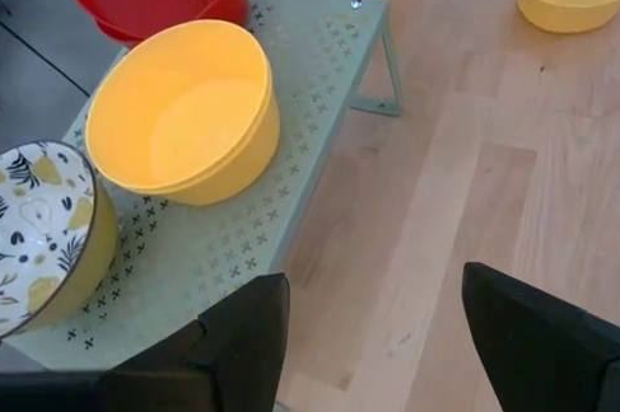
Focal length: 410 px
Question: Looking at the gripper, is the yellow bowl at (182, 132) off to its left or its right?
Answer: left

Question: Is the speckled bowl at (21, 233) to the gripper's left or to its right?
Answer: left

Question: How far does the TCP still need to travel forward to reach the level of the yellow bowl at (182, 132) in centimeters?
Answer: about 18 cm

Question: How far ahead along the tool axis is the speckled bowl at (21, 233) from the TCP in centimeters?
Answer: about 15 cm

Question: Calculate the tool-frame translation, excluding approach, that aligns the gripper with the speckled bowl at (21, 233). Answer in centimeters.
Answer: 22 cm to the left and 5 cm down

